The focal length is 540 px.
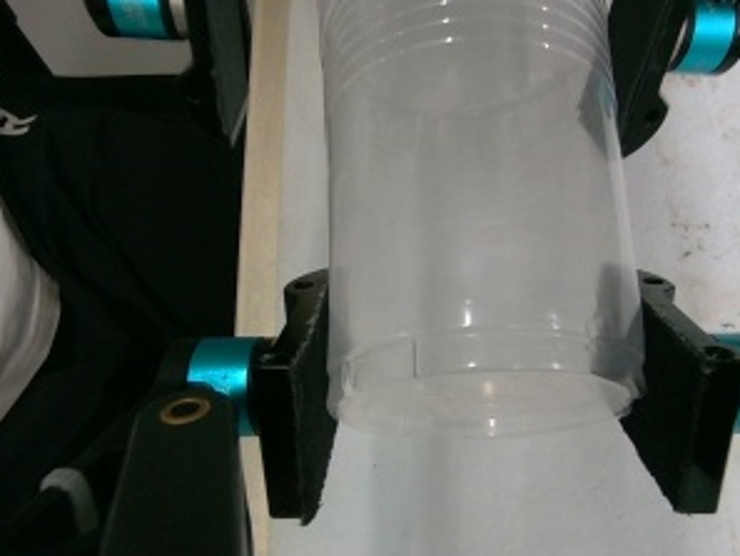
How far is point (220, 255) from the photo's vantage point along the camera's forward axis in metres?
0.325

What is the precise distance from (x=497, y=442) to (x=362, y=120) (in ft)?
0.392

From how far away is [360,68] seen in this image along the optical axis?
0.294ft

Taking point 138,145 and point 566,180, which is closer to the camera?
point 566,180

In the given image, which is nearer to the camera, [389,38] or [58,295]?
[389,38]

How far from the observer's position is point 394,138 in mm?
83

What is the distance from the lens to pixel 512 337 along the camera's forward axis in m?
0.072

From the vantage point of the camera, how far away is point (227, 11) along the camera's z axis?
4.24 inches

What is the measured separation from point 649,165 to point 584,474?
0.113m

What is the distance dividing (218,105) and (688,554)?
0.589ft

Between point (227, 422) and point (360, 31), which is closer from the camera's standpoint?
point (227, 422)

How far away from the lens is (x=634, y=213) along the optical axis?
7.39 inches

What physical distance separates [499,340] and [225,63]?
0.079m

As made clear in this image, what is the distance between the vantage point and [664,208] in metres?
0.187

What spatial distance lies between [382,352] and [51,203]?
12.45 inches

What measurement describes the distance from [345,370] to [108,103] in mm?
361

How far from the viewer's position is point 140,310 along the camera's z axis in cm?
32.1

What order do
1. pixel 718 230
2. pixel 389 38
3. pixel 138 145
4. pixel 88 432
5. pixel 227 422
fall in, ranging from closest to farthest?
pixel 227 422
pixel 389 38
pixel 718 230
pixel 88 432
pixel 138 145

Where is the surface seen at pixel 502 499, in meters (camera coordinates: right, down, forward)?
(0.041, 0.069, 0.164)

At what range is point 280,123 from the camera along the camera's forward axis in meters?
0.207

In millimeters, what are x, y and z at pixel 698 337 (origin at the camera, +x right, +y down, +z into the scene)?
(48, 9, 76)

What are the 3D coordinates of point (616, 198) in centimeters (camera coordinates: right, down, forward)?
(4.0, -1.3, 8.4)

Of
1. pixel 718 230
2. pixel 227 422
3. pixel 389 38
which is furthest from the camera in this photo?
pixel 718 230
